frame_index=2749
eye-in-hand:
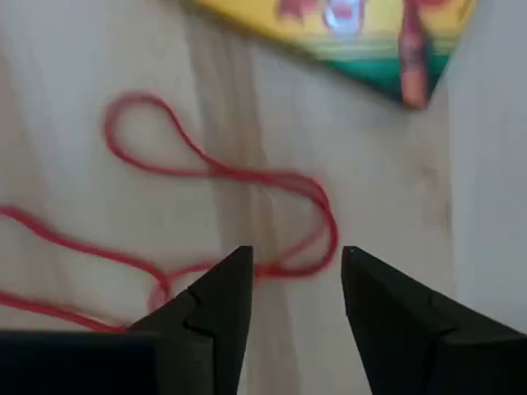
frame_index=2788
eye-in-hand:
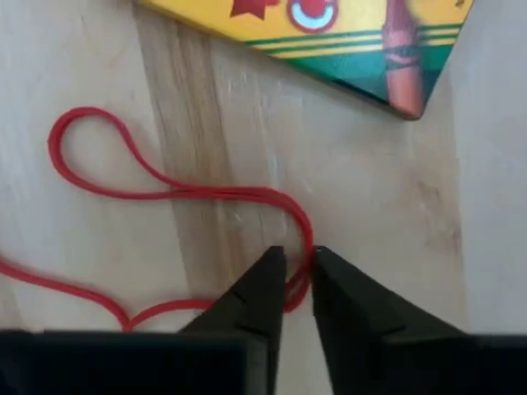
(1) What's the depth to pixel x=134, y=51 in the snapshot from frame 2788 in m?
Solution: The depth at pixel x=134, y=51 in the snapshot from frame 2788 is 0.101 metres.
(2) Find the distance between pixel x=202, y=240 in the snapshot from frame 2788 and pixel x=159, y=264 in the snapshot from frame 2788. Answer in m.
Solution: The straight-line distance between pixel x=202, y=240 in the snapshot from frame 2788 and pixel x=159, y=264 in the snapshot from frame 2788 is 0.015 metres.
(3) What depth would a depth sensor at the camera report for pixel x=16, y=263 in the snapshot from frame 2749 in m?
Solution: Measured from the camera, pixel x=16, y=263 in the snapshot from frame 2749 is 0.118 metres away.
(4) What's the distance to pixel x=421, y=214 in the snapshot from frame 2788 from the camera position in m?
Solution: Along the camera's viewing axis, pixel x=421, y=214 in the snapshot from frame 2788 is 0.111 metres out.
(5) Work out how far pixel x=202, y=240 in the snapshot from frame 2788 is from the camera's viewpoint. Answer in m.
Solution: The depth at pixel x=202, y=240 in the snapshot from frame 2788 is 0.110 metres.
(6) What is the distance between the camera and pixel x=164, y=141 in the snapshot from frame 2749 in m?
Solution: Pixel x=164, y=141 in the snapshot from frame 2749 has a depth from the camera of 0.117 metres.
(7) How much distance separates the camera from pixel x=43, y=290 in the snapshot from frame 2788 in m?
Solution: The depth at pixel x=43, y=290 in the snapshot from frame 2788 is 0.110 metres.
